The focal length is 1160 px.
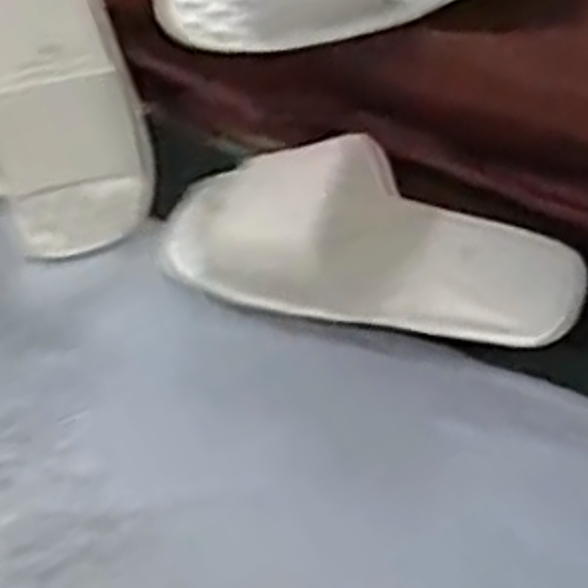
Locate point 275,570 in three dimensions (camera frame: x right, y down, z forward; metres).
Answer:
(-0.010, 0.154, 0.636)

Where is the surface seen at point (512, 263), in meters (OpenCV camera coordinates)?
(0.133, -0.018, 0.699)

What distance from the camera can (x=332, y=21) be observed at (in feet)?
2.420

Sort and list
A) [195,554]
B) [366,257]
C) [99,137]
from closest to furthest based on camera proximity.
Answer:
[195,554]
[366,257]
[99,137]

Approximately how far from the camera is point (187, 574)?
63.6 cm

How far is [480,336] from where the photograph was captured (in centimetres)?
67.3

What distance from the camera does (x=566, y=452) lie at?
0.642 m

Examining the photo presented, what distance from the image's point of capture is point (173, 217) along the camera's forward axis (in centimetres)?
78.0

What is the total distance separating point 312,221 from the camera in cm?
70.8

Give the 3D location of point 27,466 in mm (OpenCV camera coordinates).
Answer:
(-155, 101, 677)

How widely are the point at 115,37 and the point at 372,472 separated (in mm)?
369

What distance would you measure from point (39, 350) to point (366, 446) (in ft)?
0.719

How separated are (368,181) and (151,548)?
26.0 cm

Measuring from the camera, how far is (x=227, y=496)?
0.662 metres

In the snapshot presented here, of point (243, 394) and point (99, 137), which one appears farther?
point (99, 137)

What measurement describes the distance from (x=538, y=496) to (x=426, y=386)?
95mm

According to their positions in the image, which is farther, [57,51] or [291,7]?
[57,51]

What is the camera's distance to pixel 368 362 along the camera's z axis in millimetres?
689

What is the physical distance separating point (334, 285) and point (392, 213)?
0.064 m

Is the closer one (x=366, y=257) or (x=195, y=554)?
(x=195, y=554)

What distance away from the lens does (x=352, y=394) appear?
68.3 centimetres

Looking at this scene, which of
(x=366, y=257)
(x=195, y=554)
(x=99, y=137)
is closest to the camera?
(x=195, y=554)

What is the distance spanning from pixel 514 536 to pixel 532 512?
0.056ft
